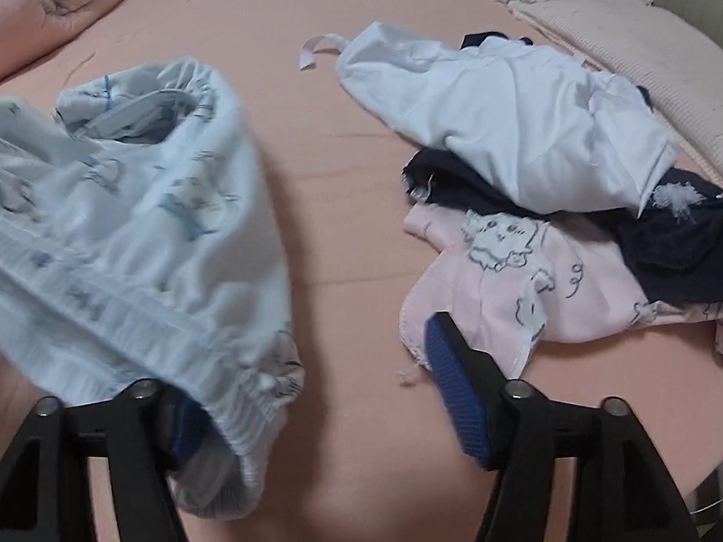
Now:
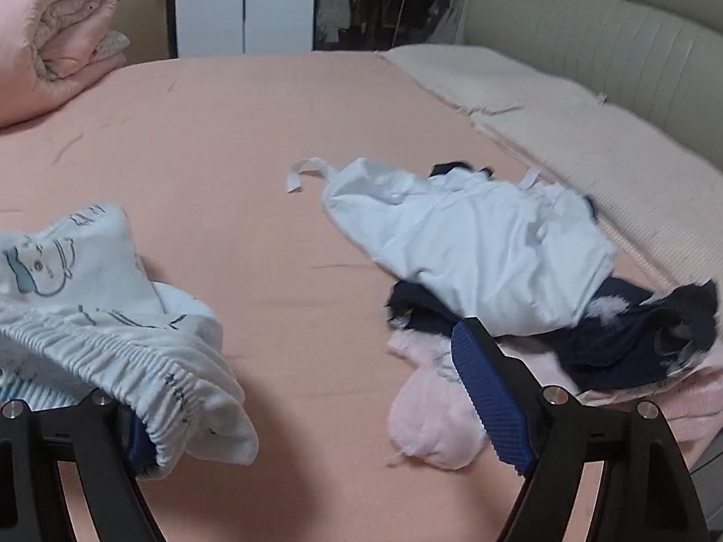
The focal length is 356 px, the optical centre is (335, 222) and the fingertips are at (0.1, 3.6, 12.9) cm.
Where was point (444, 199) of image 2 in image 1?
[476, 62]
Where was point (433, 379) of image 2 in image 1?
[461, 266]
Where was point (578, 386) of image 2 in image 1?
[646, 294]
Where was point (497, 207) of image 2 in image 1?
[540, 66]
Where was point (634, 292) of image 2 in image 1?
[705, 186]
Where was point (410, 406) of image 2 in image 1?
[431, 301]
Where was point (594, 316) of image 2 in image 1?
[663, 206]
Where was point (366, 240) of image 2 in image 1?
[384, 106]
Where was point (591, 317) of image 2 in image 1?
[659, 207]
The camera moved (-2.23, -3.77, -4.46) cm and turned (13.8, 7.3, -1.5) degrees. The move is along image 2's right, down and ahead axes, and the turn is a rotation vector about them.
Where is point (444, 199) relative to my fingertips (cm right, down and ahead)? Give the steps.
Match in image 1: (476, 62)
Lens distortion: too large to triangulate
Estimated depth ≈ 31.2 cm
Right of the camera ≈ 9.9 cm
Down from the camera ≈ -2.0 cm
From the fingertips = (right, down, depth) - fingertips = (9.9, -2.0, 31.2) - (0.1, 3.6, 12.9) = (9.8, -5.6, 18.3) cm
Between the fingers? no
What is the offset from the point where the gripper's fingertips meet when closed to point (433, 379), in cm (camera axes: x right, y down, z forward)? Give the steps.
Match in image 1: (461, 266)
Lens distortion: too large to triangulate
Estimated depth ≈ 18.8 cm
Right of the camera ≈ 5.7 cm
Down from the camera ≈ 9.2 cm
From the fingertips = (right, down, depth) - fingertips = (5.7, 9.2, 18.8) - (0.1, 3.6, 12.9) = (5.6, 5.6, 5.9) cm
Between the fingers? no
